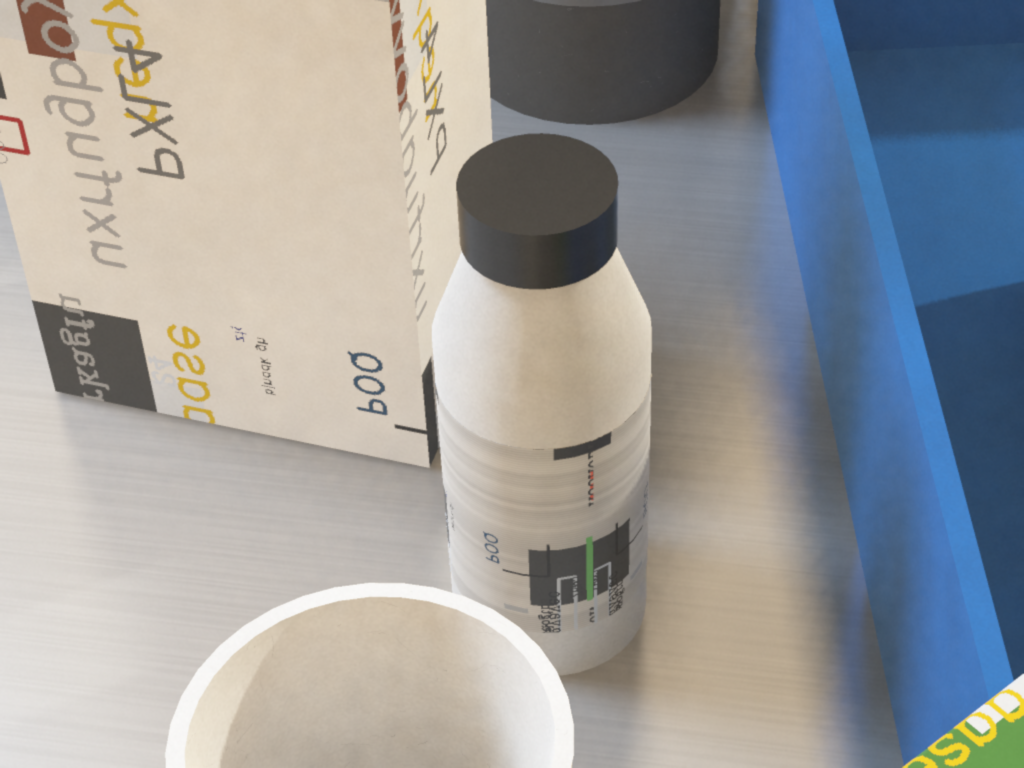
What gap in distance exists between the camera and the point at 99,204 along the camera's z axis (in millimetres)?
467

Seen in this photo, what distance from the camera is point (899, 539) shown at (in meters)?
0.423

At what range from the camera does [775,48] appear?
56.8cm

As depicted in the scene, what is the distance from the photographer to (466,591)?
0.444m

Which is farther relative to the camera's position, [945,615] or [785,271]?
[785,271]

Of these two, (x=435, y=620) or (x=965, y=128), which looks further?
(x=965, y=128)

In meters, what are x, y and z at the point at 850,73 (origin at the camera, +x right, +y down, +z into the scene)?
(0.078, -0.072, 0.478)

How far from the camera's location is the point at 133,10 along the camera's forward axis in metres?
0.425

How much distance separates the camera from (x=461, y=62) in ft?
1.503

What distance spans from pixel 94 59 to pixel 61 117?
2.1cm

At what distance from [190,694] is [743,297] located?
23.8 cm

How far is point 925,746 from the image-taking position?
1.336 feet

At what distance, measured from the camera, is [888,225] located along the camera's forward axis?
439mm

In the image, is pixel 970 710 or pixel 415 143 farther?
pixel 415 143

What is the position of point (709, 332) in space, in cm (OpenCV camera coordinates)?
(5.0, -1.3, 52.7)

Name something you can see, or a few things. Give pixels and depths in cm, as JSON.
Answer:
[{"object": "bottle", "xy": [545, 400], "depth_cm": 39.2}]

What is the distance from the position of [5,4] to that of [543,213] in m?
0.135

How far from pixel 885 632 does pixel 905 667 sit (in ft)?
0.070
